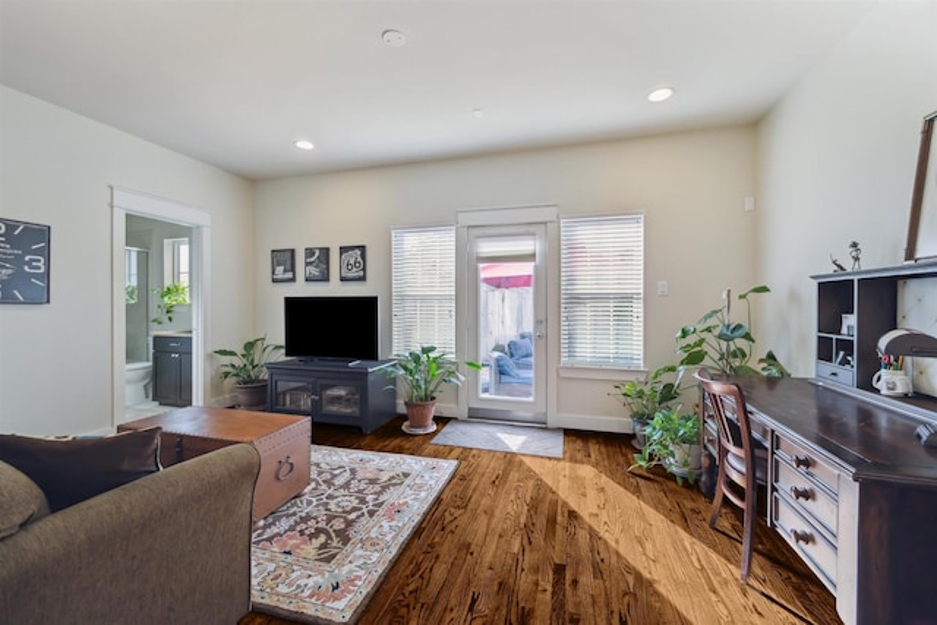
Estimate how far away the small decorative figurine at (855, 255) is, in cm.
191.5
